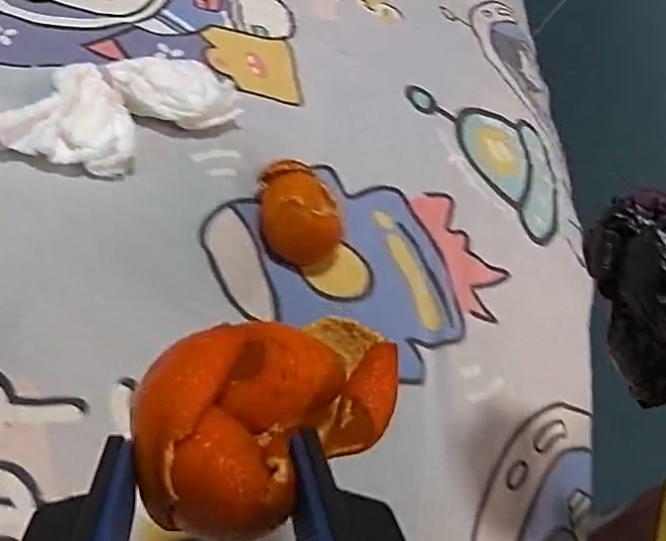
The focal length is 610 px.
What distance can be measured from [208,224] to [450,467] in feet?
0.590

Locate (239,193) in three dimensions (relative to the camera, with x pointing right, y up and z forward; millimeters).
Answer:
(-52, 44, 340)

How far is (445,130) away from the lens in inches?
18.77

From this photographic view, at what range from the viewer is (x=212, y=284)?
295mm

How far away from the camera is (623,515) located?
376mm

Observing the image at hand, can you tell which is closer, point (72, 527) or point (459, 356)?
point (72, 527)

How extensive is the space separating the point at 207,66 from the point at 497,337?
0.845 feet

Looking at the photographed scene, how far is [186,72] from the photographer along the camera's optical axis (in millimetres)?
347

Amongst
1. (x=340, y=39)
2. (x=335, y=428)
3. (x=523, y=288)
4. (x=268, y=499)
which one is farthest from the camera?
(x=340, y=39)

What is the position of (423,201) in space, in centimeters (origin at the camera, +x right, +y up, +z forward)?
(6.3, 4.7, 41.4)

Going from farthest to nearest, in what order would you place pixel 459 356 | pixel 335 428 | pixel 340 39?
pixel 340 39, pixel 459 356, pixel 335 428

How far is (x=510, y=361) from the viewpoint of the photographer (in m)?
0.372

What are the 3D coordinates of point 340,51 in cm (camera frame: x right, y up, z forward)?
(1.1, 17.6, 47.2)

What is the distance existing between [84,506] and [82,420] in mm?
148

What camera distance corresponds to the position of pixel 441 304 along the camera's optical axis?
0.367m

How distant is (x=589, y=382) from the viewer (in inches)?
16.57

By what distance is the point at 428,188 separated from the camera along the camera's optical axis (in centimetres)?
42.5

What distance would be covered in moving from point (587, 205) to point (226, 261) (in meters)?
1.002

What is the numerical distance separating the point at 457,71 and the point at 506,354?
0.295 m

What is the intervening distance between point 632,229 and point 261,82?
11.23 inches

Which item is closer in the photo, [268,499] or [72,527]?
[72,527]

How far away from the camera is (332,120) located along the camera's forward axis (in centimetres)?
41.7

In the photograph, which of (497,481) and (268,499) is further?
(497,481)
